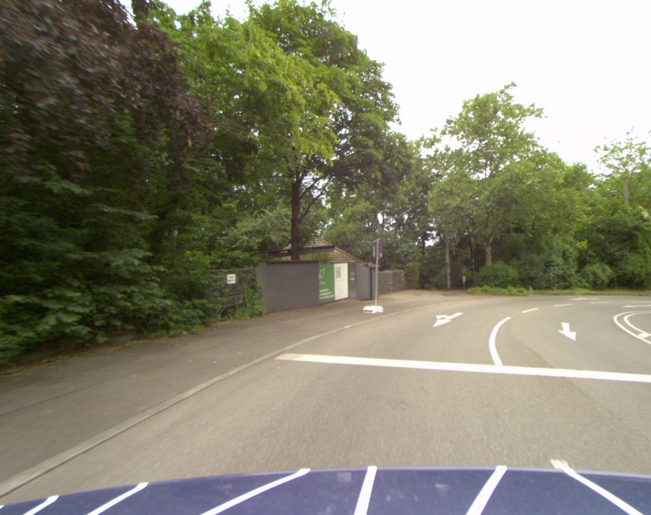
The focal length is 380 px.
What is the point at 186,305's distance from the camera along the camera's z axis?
416 inches

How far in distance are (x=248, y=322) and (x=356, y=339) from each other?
14.5 feet

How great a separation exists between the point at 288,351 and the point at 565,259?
109 feet

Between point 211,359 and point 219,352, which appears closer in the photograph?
point 211,359

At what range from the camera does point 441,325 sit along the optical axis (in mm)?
12899

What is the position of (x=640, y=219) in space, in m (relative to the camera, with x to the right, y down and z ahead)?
(29.60, -3.56, 32.40)

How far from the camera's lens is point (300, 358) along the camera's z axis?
7536 millimetres

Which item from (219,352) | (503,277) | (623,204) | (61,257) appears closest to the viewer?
(61,257)

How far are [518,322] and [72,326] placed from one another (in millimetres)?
14140

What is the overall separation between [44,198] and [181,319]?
15.2ft

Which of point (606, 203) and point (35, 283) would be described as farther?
point (606, 203)

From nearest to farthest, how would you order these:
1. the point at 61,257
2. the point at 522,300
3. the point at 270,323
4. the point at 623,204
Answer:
the point at 61,257 < the point at 270,323 < the point at 522,300 < the point at 623,204

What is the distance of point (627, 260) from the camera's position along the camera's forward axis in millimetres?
33085

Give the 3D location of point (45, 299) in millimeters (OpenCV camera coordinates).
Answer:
(-4275, 680, 6551)

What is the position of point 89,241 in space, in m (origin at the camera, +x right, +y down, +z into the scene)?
(-3.96, -0.26, 7.19)

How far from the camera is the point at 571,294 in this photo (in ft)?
98.8

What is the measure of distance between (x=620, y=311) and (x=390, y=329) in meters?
18.3

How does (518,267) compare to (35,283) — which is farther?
(518,267)

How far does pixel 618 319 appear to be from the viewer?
17.0 metres

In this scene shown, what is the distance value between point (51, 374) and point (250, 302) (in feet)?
23.5

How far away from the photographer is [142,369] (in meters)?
6.75

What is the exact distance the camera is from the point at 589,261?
35.7 m

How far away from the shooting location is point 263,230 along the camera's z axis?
2678 centimetres
